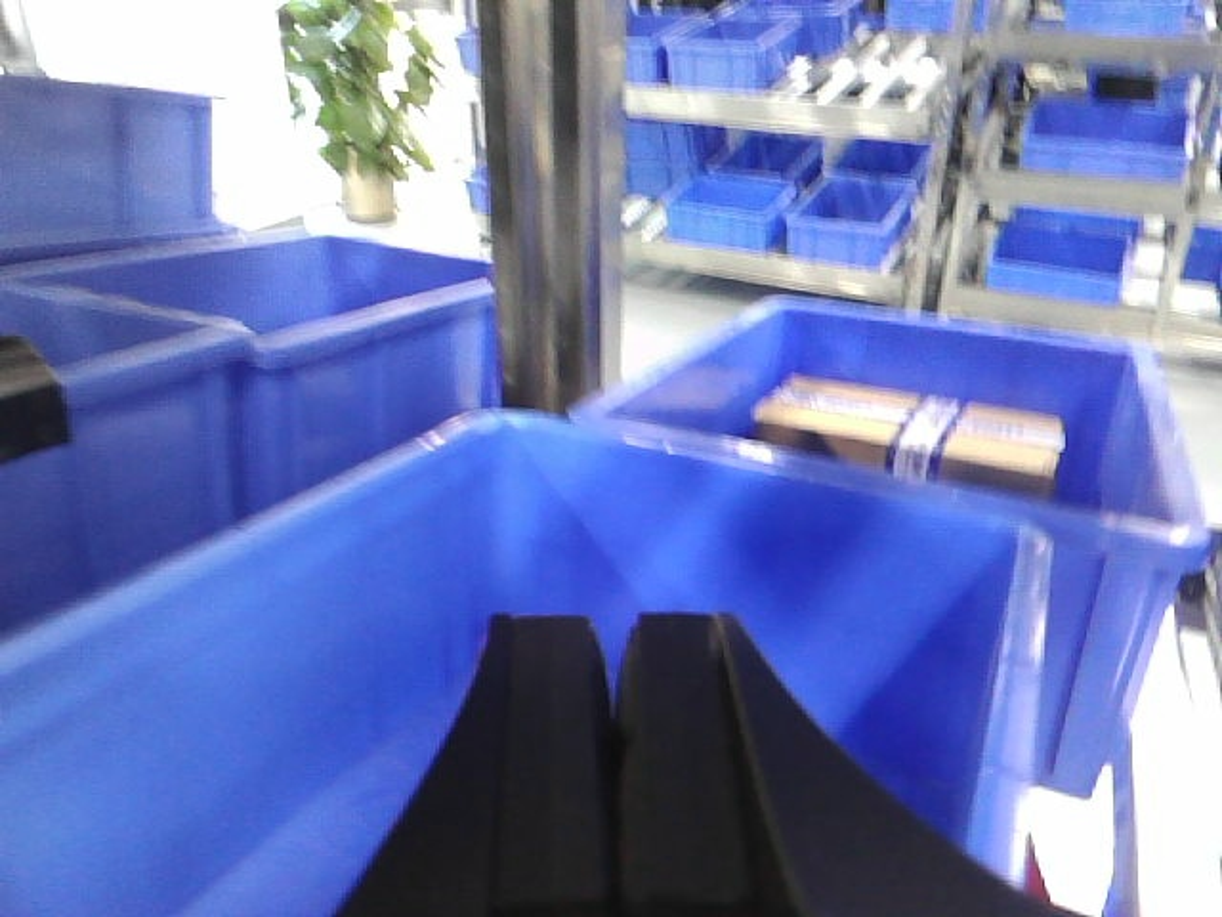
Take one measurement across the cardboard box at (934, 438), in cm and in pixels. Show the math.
Physical size ≈ 26.2 cm
Edge pixels: (755, 410), (1058, 458)
Apparent size = √((1058 − 755)² + (458 − 410)²) = 307 px
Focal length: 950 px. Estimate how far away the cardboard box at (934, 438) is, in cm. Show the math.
Distance = focal length × physical size ÷ apparent size = 950 × 26.2 ÷ 307 = 81.1 cm
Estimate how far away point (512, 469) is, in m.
0.57
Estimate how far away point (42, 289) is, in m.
0.71
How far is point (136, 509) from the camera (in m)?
0.61
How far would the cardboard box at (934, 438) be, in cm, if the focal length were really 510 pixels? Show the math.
Distance = focal length × physical size ÷ apparent size = 510 × 26.2 ÷ 307 = 43.5 cm
